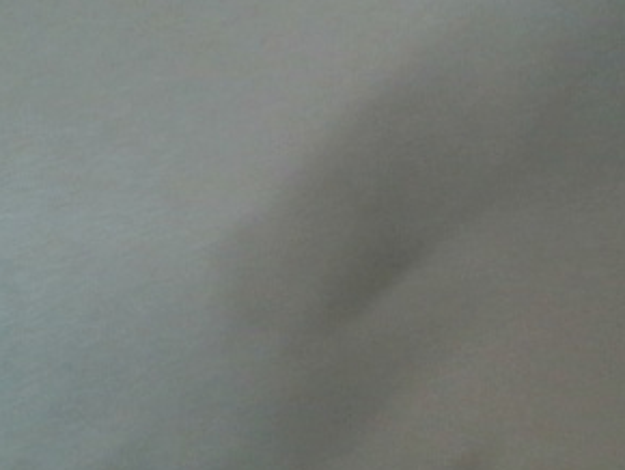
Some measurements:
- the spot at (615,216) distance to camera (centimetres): 21
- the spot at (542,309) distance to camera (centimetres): 22
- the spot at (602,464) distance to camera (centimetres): 23
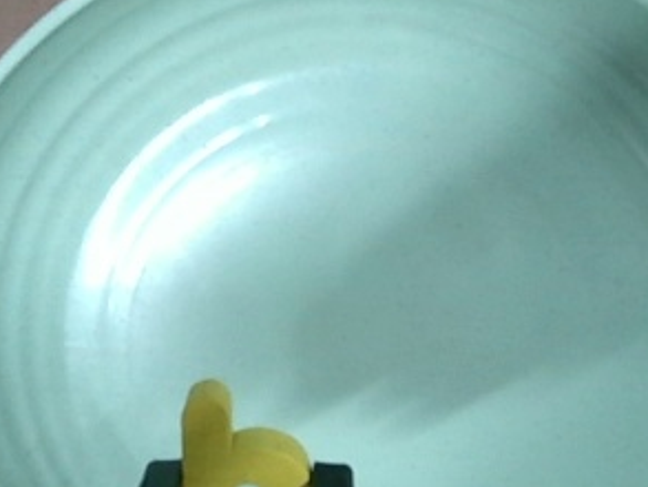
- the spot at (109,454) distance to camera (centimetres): 21
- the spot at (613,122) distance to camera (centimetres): 18
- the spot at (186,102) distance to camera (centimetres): 19
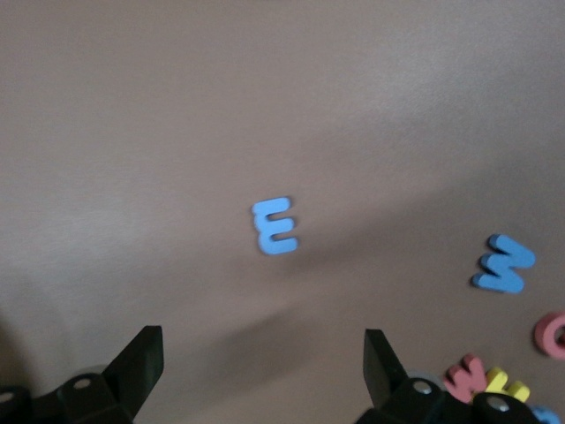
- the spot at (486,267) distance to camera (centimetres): 24
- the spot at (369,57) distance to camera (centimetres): 23
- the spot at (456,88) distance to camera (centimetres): 23
